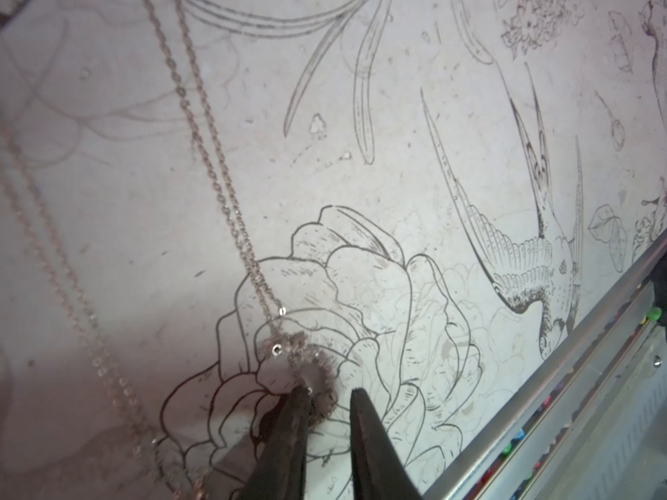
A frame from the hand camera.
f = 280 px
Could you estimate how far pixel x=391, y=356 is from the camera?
117 millimeters
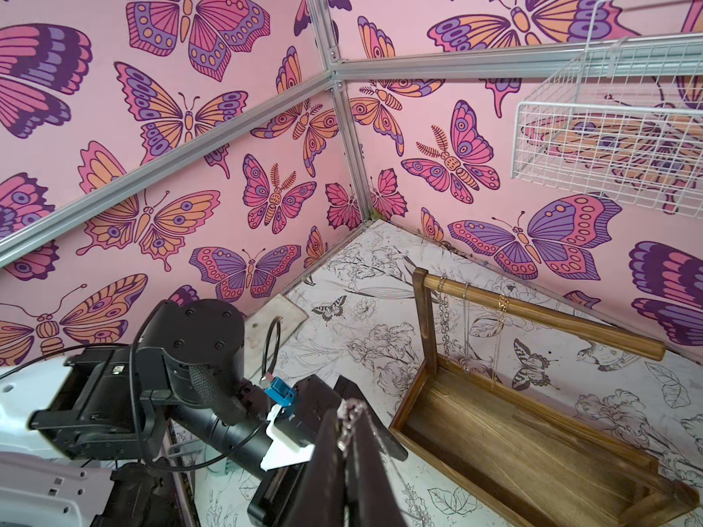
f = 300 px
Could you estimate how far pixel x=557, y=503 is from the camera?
398 millimeters
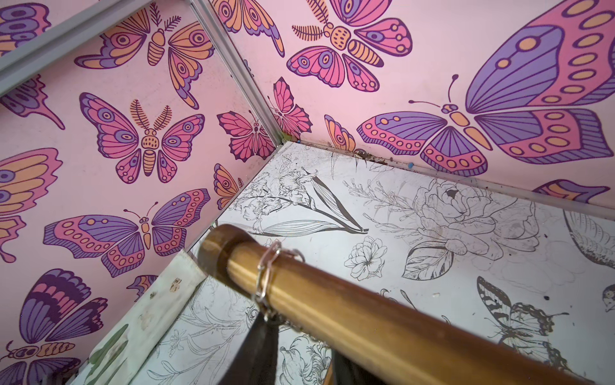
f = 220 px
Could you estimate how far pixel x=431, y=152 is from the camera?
363 millimeters
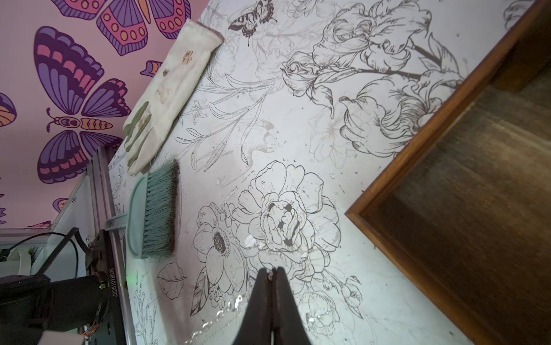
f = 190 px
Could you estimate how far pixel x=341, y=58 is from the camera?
187 millimeters
